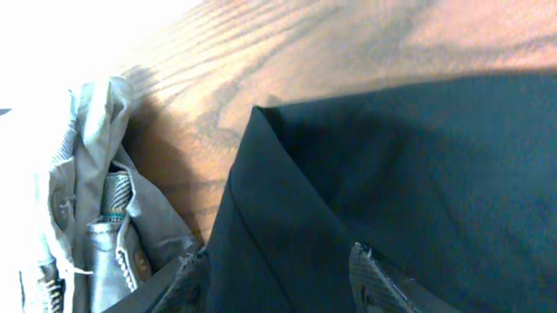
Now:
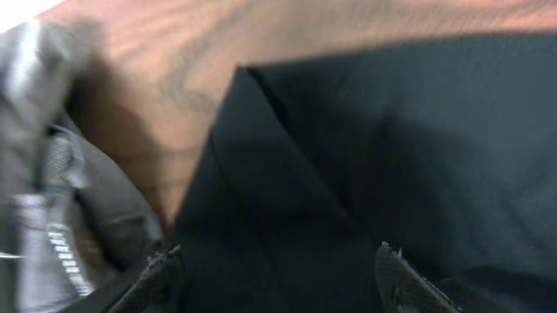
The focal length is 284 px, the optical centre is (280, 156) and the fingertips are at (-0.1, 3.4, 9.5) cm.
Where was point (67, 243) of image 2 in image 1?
[126, 263]
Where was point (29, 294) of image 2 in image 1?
[98, 302]
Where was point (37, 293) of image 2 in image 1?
[105, 302]
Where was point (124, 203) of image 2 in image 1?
[169, 228]
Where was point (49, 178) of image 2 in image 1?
[111, 208]
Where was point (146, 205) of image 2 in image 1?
[187, 229]
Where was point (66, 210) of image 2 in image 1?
[124, 235]
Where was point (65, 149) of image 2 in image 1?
[125, 185]
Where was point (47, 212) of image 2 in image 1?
[111, 237]
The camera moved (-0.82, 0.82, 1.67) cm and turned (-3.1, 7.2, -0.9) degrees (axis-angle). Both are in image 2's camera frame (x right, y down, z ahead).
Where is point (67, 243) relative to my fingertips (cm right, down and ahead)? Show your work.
Match in image 1: (126, 263)
Lens distortion: small
Corrected for the turn = (126, 263) rotated by (3.1, -7.2, 0.9) degrees = (78, 251)
Disparity in x = 78 - 67 = 11 px
Pixels from centre = 78 - 280 = -202 px
Depth = (focal length * move right - pixels from centre * move ahead) / disparity = (284 * (-0.82) - (-202) * 1.67) / 11 = (-232.88 - (-337.34)) / 11 = 104.46 / 11 = 9.5 cm
Right of the camera = (x - centre x) * depth / focal length = (67 - 280) * 9.5 / 284 = -7.1 cm
Down from the camera = (y - centre y) * depth / focal length = (243 - 156) * 9.5 / 284 = 2.9 cm
From the fingertips = (right, down, depth) - fingertips = (-7.1, 2.9, 9.5) - (-0.1, 3.4, 9.5) = (-7.0, -0.5, 0.0) cm
Between the fingers? no
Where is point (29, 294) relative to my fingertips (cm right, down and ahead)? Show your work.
Match in image 1: (98, 302)
Lens distortion: small
Corrected for the turn = (98, 302) rotated by (3.1, -7.2, 0.9) degrees = (47, 292)
Disparity in x = 47 - 29 = 18 px
Pixels from centre = 47 - 280 = -233 px
Depth = (focal length * move right - pixels from centre * move ahead) / disparity = (284 * (-0.82) - (-233) * 1.67) / 18 = (-232.88 - (-389.11)) / 18 = 156.23 / 18 = 8.7 cm
Right of the camera ~ -7.8 cm
Down from the camera ~ 4.3 cm
From the fingertips = (right, down, depth) - fingertips = (-7.8, 4.3, 8.7) - (-0.1, 3.4, 9.5) = (-7.7, 0.9, -0.8) cm
Between the fingers? no
